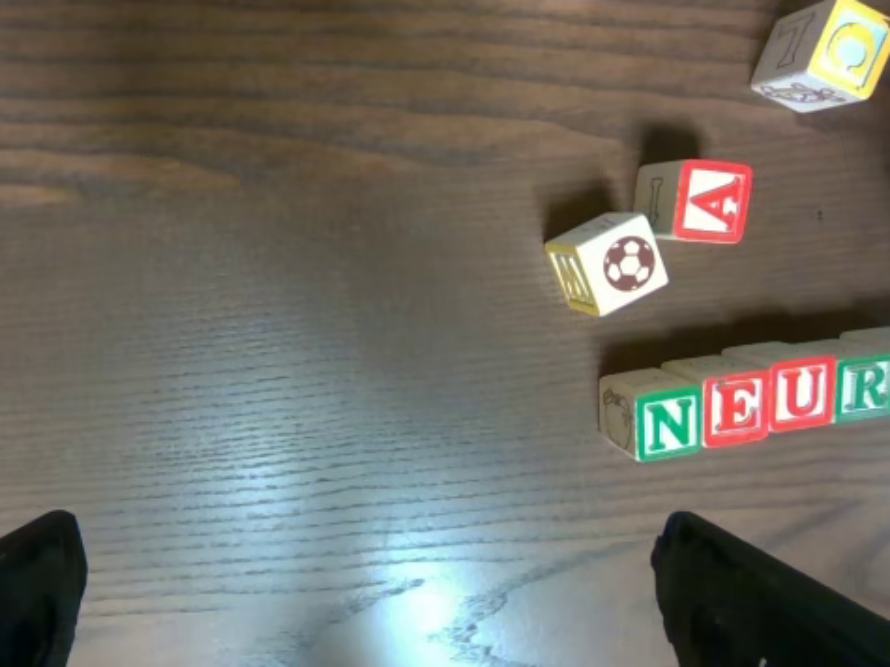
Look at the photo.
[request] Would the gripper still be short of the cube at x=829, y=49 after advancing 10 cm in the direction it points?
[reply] Yes.
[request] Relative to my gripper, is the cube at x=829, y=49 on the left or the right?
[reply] Right.
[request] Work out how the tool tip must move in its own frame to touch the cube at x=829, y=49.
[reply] Right 17.6 cm, up 6.8 cm, forward 18.1 cm.
